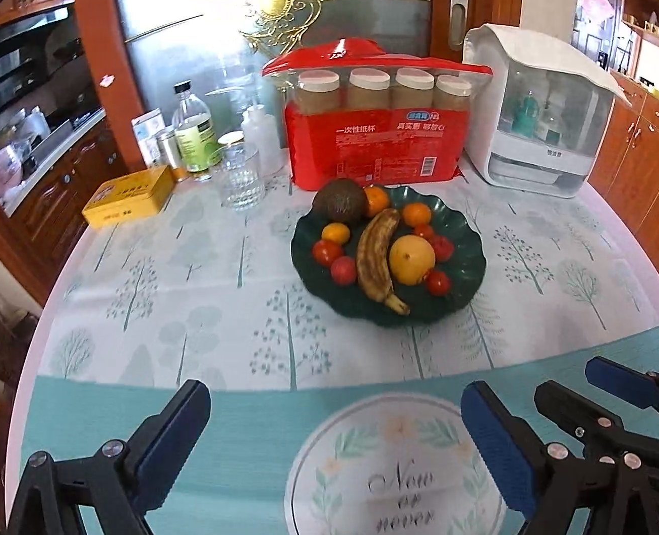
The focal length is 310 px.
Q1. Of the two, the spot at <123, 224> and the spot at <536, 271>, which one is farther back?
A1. The spot at <123, 224>.

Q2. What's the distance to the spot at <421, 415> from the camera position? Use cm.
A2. 25.7 centimetres.

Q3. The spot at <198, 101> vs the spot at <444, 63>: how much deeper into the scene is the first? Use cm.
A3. 11.5 centimetres.

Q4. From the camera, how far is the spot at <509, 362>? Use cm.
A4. 28.4 centimetres.

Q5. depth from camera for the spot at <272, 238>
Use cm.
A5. 42.6 centimetres.

